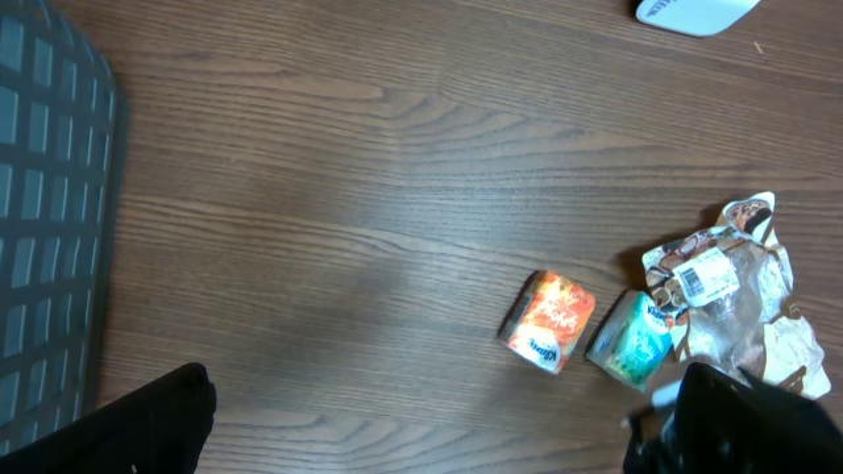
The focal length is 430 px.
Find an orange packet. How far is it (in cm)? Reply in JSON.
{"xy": [543, 328], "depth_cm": 35.2}
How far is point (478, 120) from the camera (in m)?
0.381
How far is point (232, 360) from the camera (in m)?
0.352
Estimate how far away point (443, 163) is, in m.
0.376
